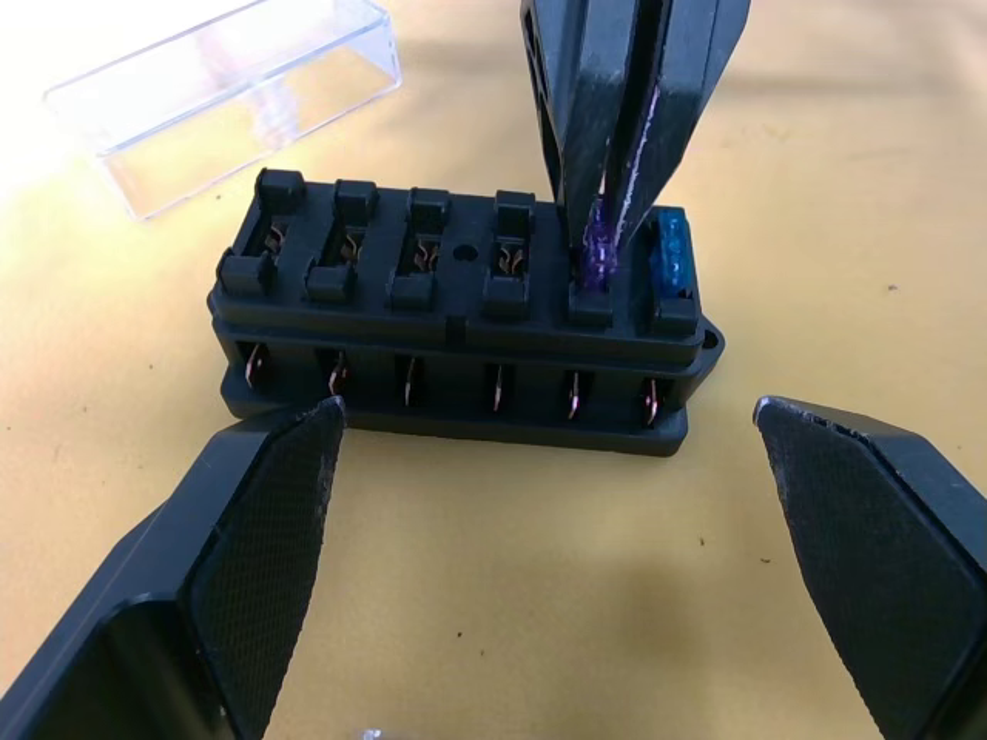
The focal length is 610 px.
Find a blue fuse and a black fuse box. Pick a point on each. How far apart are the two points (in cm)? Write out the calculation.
Blue fuse: pixel (670, 261), depth ≈ 11.5 cm
Black fuse box: pixel (429, 307), depth ≈ 11.4 cm
Offset across the image ≈ 4.6 cm
Depth offset = 11.5 - 11.4 = 0.1 cm
Distance = √(offset across the image² + depth offset²) = √(4.6² + 0.1²) = 4.6 cm
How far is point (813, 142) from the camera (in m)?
0.186
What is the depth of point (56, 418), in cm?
13.4
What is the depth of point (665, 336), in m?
0.112
